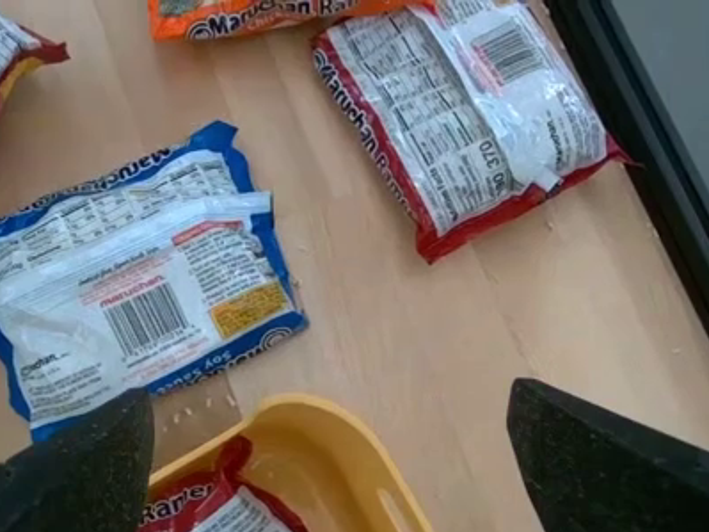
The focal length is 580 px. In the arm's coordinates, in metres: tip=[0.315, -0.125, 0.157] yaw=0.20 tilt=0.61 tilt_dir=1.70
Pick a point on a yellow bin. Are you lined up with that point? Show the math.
Yellow bin: pixel (320, 463)
Going straight down, the gripper lands at: (281, 442)
Gap right in the image ≈ 0.018 m
Gap up in the image ≈ -0.008 m
Image right, in the arm's axes = (cos(yaw), sin(yaw)) = (cos(0.20), sin(0.20)) = (0.980, 0.199)
Image up, in the arm's axes = (-sin(yaw), cos(yaw)) = (-0.199, 0.980)
Move = gap right × image right + gap up × image up = 0.018 × (0.980, 0.199) + (-0.008) × (-0.199, 0.980) = (0.019, -0.004) m
New position = tip + move = (0.315, -0.125) + (0.019, -0.004) = (0.334, -0.129) m
Length of the move = √(0.019² + (-0.004)²) = 0.019 m
Lined up (within 0.02 m)? 0.019 < 0.02, so yes
